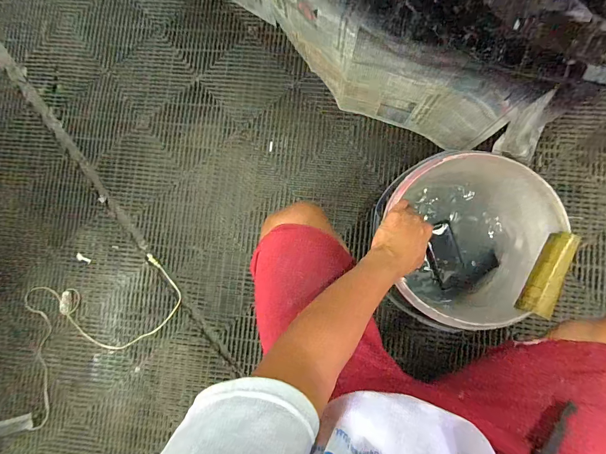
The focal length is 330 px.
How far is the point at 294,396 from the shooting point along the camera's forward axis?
31.1 cm

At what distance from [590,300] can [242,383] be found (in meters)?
0.903

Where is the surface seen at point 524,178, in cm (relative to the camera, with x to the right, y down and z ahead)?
(38.6, -8.4, 57.8)

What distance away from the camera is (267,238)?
56.5cm

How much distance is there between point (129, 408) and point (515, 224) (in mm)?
1050

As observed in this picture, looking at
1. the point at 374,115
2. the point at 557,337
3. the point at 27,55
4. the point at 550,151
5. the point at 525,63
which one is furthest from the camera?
the point at 27,55

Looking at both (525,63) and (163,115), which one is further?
(163,115)

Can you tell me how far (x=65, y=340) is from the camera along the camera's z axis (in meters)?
0.930

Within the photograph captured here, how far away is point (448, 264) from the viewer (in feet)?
2.371

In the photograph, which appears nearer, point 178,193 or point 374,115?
point 374,115

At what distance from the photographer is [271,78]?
94.0 cm

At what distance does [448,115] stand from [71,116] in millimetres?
1032

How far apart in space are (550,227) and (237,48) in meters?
0.891

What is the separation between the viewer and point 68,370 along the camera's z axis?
912 millimetres

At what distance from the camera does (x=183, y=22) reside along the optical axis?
99.0 cm

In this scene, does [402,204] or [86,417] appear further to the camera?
[86,417]

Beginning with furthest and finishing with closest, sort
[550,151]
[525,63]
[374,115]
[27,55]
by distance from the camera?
[27,55], [550,151], [374,115], [525,63]

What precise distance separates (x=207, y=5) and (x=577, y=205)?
1.156m

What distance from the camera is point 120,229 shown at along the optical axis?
0.942m

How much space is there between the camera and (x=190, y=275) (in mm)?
902

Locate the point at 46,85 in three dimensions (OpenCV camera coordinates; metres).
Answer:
(-0.756, -0.417, 0.978)

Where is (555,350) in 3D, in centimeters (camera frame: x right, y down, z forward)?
(40.2, 19.8, 52.9)

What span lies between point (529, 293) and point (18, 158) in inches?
52.62
